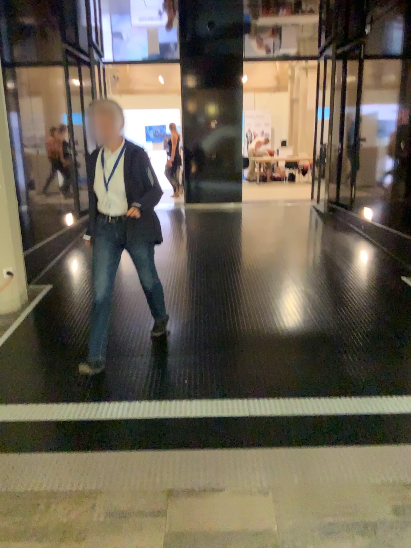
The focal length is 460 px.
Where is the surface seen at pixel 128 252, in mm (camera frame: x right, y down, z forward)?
(-539, -137, 3158)

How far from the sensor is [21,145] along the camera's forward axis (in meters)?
4.51

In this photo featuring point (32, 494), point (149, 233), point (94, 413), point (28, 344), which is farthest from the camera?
point (28, 344)

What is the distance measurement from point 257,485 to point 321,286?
8.45 ft

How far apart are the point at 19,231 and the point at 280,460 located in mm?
3364

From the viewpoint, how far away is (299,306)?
13.1 ft

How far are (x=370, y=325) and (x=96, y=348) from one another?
82.6 inches

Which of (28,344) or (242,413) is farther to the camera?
(28,344)

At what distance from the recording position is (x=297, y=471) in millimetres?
2152

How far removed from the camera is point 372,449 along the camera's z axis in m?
2.29

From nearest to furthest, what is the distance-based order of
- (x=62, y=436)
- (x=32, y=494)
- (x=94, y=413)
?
(x=32, y=494) < (x=62, y=436) < (x=94, y=413)

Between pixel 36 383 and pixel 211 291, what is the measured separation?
188cm

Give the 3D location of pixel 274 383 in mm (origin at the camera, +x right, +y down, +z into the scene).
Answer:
(427, 699, 2881)

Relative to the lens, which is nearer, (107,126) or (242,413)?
(242,413)

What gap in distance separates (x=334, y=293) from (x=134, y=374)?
6.80 feet

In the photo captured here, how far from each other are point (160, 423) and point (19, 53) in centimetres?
397

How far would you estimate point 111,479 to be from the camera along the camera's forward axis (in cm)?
212

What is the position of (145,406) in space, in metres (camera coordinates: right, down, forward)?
(-0.35, 0.77, 2.63)

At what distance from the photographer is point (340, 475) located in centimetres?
212

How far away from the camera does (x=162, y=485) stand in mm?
2080

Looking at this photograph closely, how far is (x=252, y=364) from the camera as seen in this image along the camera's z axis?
3.12 meters

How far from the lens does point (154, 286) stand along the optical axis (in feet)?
10.9

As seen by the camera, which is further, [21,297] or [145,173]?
[21,297]
